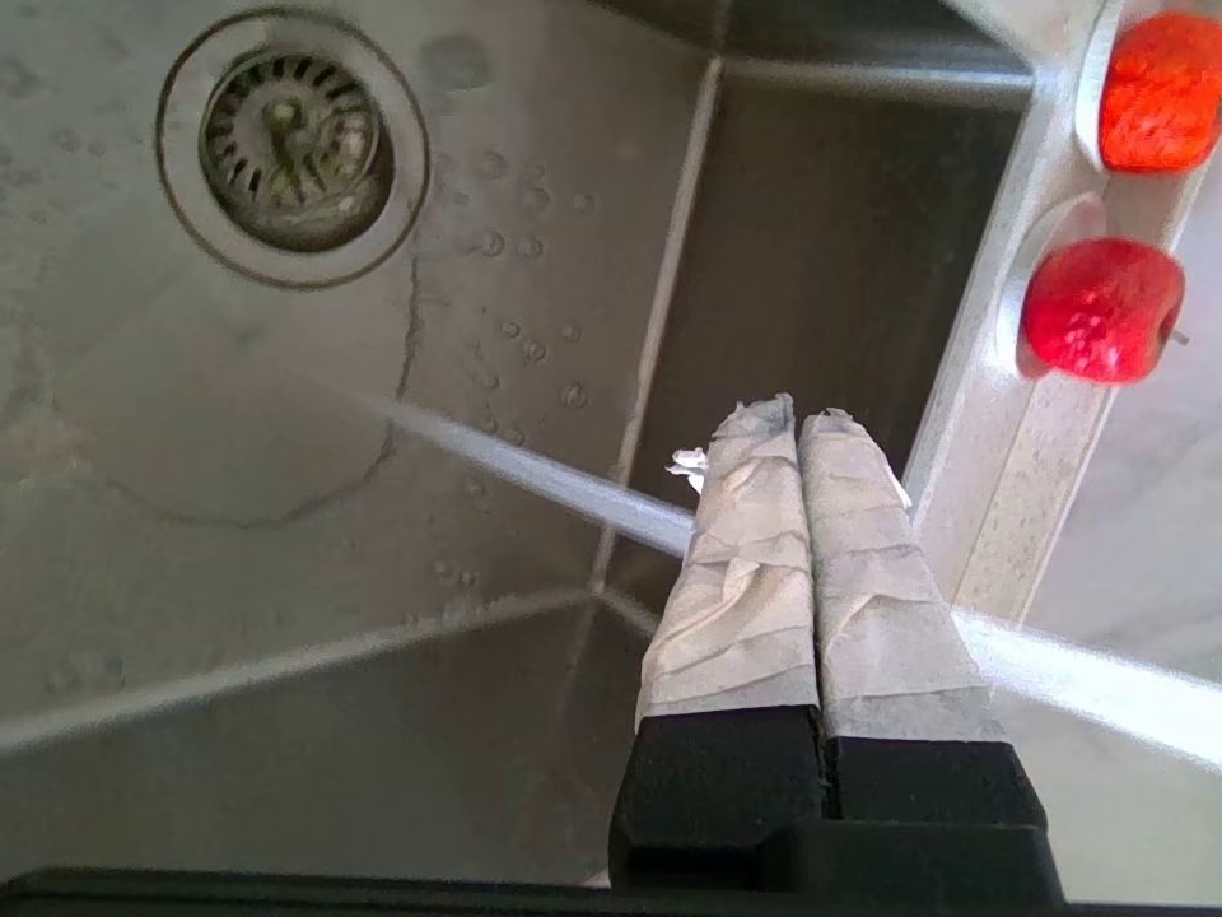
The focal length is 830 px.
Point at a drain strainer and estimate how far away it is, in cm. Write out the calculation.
Pixel: (290, 122)
Edges: (157, 148), (427, 148)
Apparent size = 427 − 157 = 270 px
Actual size ≈ 12.1 cm
Distance = focal length × actual size ÷ apparent size = 830 × 12.1 ÷ 270 = 37.2 cm
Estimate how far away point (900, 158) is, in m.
0.467
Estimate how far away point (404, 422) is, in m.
0.476
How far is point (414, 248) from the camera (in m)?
0.445
